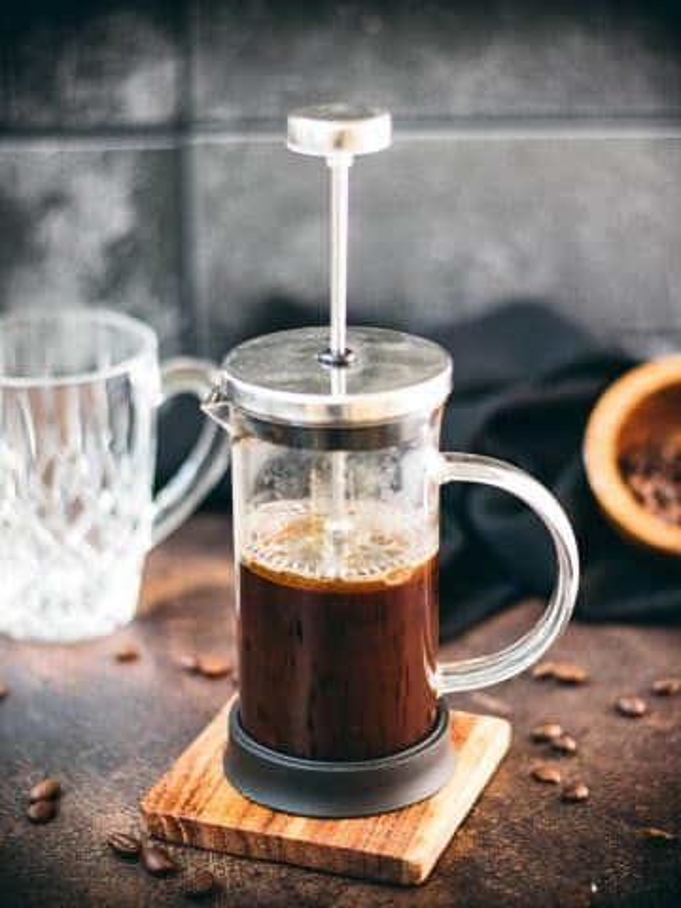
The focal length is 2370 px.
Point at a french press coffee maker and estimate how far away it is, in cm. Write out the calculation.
Position in the image: (352, 541)
Edge pixels: (341, 104), (358, 814)
Apparent span = √((358 - 341)² + (814 - 104)²) = 710 px
Actual span ≈ 24.2 cm
Distance from the camera = focal length · actual span / apparent span = 2370 · 24.2 / 710 = 80.8 cm
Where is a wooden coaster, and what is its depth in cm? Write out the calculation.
Position in the image: (324, 840)
Edge pixels: (146, 818), (471, 806)
Apparent span = √((471 - 146)² + (818 - 806)²) = 325 px
Actual span ≈ 11.2 cm
Distance from the camera = focal length · actual span / apparent span = 2370 · 11.2 / 325 = 81.7 cm
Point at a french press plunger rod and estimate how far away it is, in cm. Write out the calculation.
Position in the image: (339, 154)
Edge pixels: (337, 366), (339, 104)
Apparent span = √((339 - 337)² + (366 - 104)²) = 262 px
Actual span ≈ 8.5 cm
Distance from the camera = focal length · actual span / apparent span = 2370 · 8.5 / 262 = 76.9 cm
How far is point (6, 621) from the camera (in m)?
0.97
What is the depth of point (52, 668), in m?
0.95
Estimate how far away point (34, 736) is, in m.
0.90
